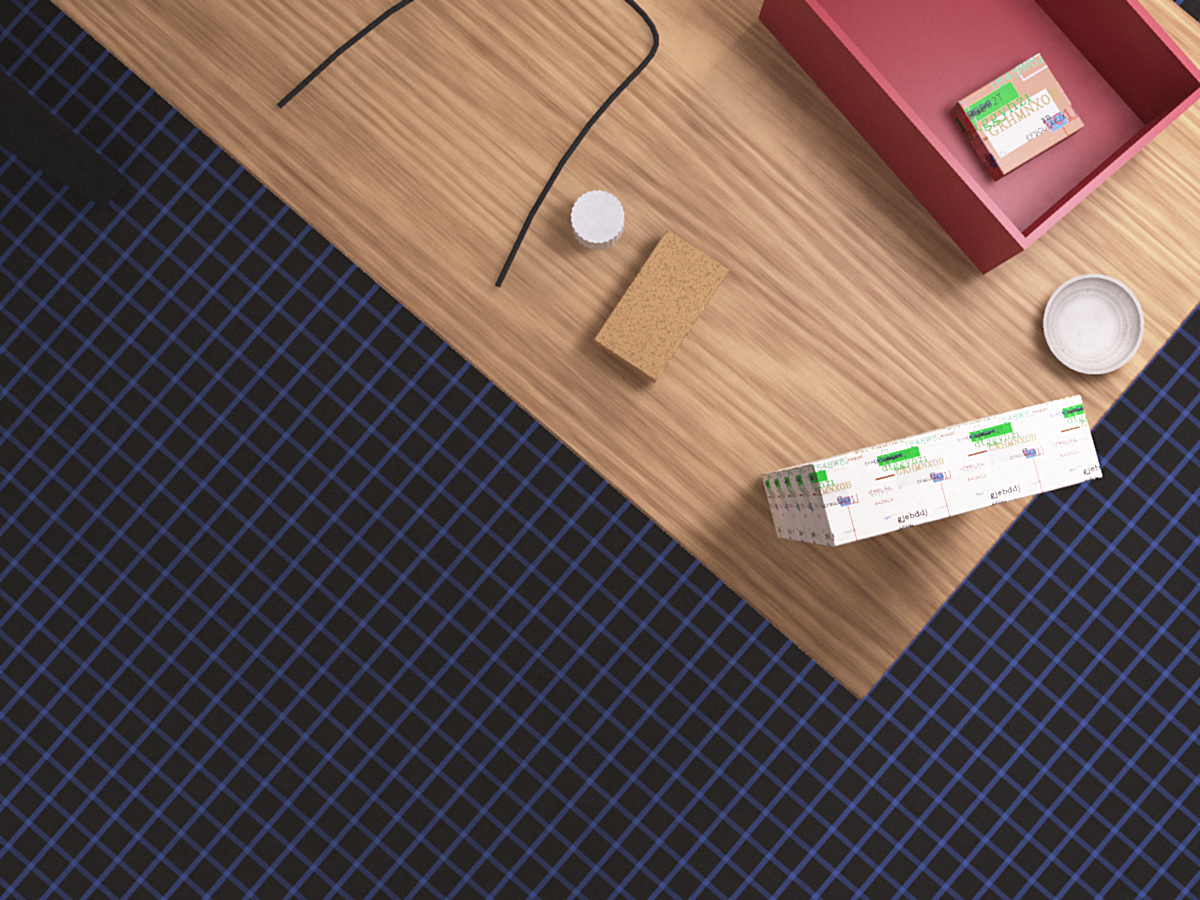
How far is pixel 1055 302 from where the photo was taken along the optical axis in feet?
3.990

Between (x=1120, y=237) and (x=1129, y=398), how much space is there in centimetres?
93.2

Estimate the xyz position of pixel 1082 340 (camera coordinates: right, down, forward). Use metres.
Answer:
(0.419, -0.095, 1.223)

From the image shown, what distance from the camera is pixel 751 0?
4.069ft

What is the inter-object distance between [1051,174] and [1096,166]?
0.131 ft

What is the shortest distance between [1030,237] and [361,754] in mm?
1336

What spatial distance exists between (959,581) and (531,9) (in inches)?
24.59

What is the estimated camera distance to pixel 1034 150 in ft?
3.946

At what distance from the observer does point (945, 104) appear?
4.046ft

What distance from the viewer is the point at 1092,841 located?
81.42 inches

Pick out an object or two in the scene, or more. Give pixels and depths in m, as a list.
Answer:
- cap [597, 220]: 1.200 m

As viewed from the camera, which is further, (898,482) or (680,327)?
(680,327)

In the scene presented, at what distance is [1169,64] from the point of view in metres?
1.133

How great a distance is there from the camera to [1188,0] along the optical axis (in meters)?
2.120

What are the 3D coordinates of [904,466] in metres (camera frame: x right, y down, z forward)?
(0.200, 0.011, 0.927)

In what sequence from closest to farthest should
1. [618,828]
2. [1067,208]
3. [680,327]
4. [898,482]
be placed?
[898,482]
[1067,208]
[680,327]
[618,828]

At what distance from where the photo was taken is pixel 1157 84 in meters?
1.169
